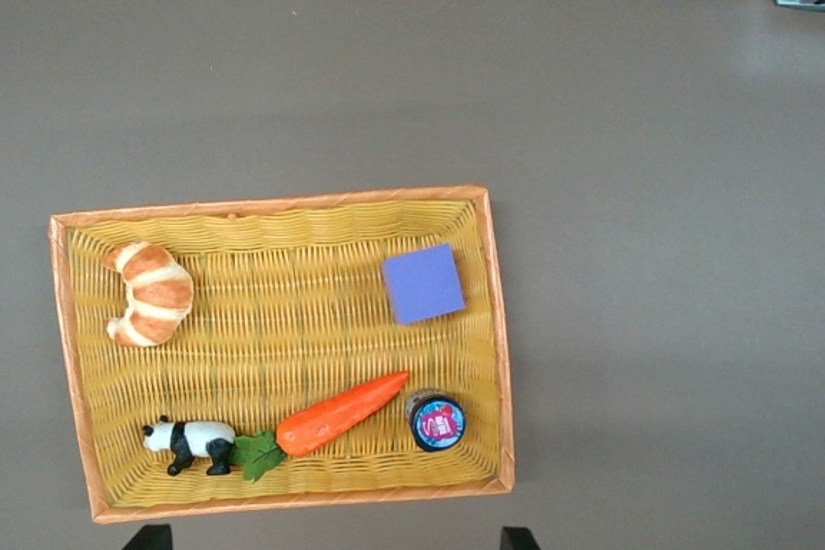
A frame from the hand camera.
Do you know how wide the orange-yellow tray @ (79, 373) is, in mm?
About 278 millimetres
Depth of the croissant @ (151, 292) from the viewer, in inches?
About 20 inches
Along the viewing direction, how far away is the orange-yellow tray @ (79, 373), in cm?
About 51 centimetres
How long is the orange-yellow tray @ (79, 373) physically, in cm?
About 40 centimetres
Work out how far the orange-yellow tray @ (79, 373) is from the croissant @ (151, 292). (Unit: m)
About 0.10 metres
